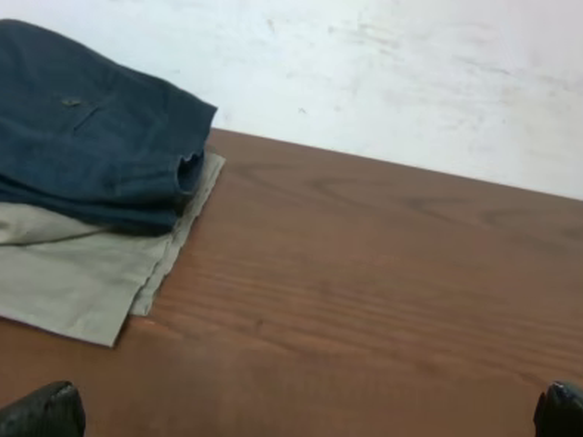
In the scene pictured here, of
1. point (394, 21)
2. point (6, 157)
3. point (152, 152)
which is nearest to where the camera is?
point (6, 157)

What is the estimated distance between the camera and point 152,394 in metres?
0.269

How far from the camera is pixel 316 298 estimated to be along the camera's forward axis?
0.366 metres

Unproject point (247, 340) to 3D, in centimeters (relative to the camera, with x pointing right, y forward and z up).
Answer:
(-2.9, 31.6, -8.1)

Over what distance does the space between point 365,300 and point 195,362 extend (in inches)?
5.70

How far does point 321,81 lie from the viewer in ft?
1.852

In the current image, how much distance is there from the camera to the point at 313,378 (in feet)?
0.982

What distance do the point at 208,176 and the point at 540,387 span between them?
341 mm

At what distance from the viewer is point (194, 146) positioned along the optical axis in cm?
40.0

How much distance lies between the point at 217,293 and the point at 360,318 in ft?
0.353

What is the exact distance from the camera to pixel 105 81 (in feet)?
1.469

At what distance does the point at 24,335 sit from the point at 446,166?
50.5 cm

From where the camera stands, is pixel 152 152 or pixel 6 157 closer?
pixel 6 157

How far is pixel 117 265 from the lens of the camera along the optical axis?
0.332 meters

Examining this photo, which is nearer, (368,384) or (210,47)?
(368,384)

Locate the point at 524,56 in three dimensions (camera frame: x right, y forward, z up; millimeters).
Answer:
(268, 544, 186)

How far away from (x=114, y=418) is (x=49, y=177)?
161 millimetres

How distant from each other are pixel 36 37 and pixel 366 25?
1.080ft

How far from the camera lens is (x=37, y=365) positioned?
0.272 metres

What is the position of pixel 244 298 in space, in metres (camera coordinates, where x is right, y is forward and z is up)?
(-0.034, 0.351, -0.059)

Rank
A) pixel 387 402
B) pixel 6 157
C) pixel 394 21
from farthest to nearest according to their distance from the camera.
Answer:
pixel 394 21, pixel 6 157, pixel 387 402

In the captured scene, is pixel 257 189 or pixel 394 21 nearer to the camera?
pixel 257 189

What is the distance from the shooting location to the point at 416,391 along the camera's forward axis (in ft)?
1.001
